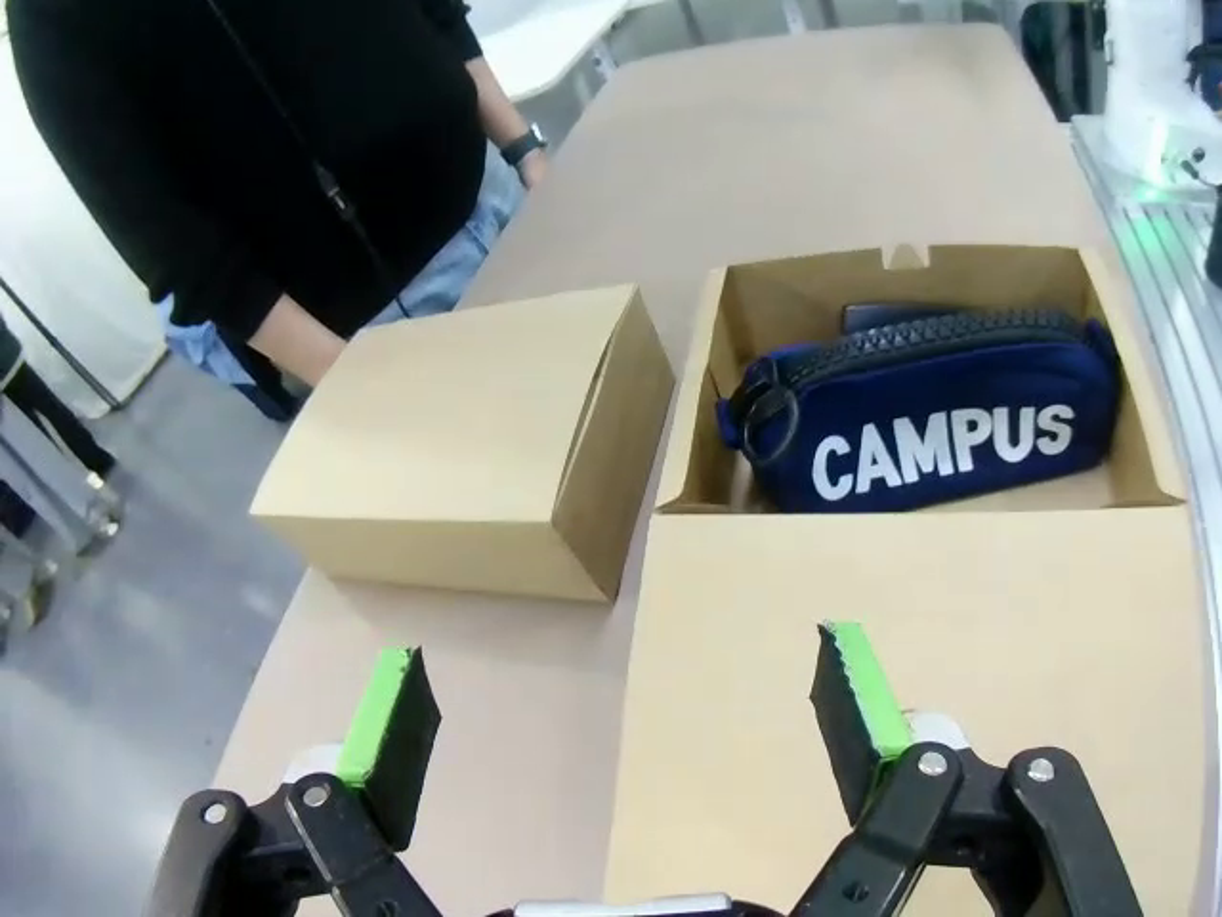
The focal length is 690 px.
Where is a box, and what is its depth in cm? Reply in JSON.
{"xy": [472, 447], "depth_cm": 37.5}
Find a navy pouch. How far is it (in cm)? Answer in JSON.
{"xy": [923, 411], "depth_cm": 33.3}
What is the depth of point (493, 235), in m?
0.78
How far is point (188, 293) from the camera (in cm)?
52.8
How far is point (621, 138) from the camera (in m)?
0.76
